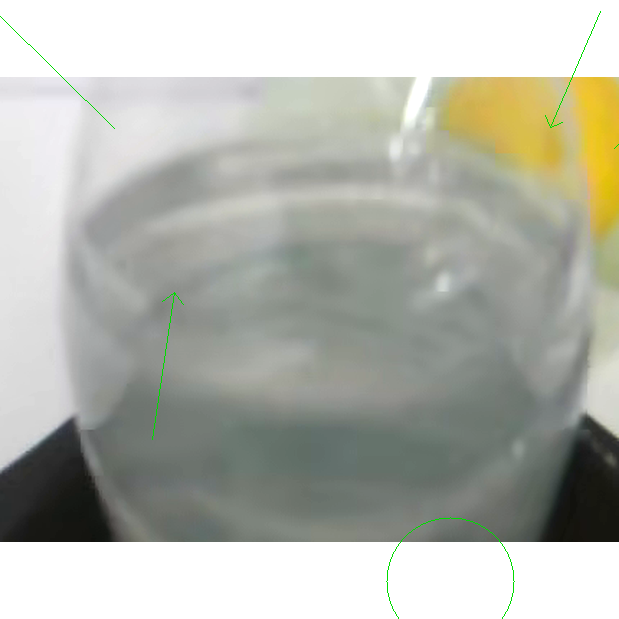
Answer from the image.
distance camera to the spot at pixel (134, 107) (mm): 321
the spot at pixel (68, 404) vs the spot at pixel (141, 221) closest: spot at pixel (68, 404)
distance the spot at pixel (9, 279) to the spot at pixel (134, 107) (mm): 117
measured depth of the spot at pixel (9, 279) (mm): 241
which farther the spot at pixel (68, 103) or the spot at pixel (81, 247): spot at pixel (68, 103)
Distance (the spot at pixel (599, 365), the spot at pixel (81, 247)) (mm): 172
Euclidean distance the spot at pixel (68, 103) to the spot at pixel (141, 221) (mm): 116
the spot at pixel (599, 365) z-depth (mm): 207
